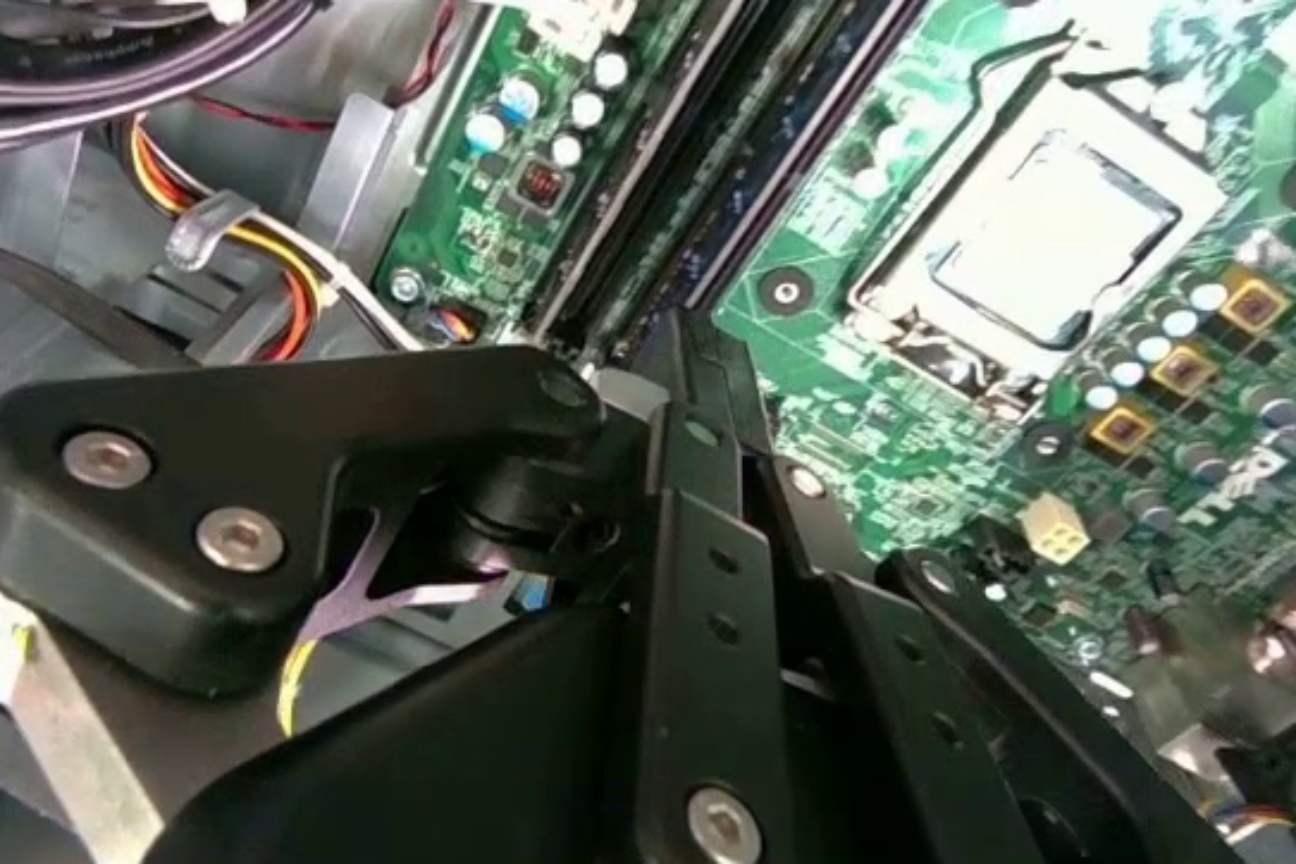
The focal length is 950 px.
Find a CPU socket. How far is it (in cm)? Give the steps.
Location: (1060, 204)
Endpoints: (952, 388), (1121, 106)
Size in the image = sqrt((1121 - 952)^2 + (388 - 106)^2) = 329 px
Physical size: about 6.7 cm
Depth = focal length * physical size / size in the image = 950 * 6.7 / 329 = 19.3 cm
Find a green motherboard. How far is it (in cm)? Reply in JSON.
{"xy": [1060, 311], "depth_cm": 20.0}
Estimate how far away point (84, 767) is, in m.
0.070
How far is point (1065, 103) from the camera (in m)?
0.177
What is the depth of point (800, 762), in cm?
8.5
